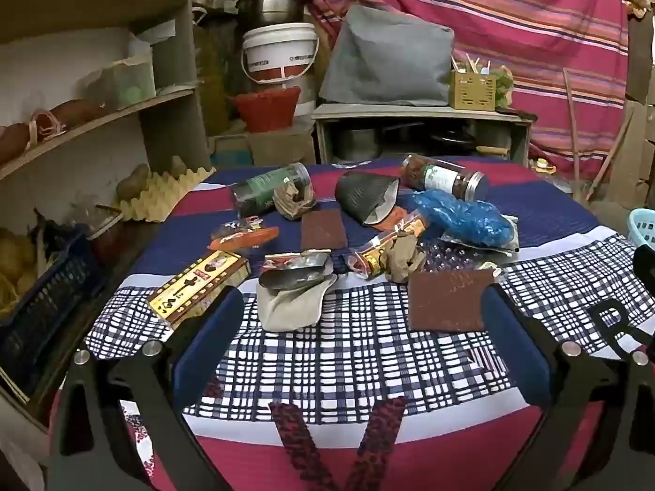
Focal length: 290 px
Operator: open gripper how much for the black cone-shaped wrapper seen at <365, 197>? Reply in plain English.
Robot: Probably around 8.8 centimeters.
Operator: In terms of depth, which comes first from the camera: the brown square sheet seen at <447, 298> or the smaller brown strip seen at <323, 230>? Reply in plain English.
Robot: The brown square sheet.
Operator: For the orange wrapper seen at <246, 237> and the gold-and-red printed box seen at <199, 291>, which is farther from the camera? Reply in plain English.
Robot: That's the orange wrapper.
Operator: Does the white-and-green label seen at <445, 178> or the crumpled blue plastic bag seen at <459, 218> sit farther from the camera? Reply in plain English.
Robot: The white-and-green label, I'd say.
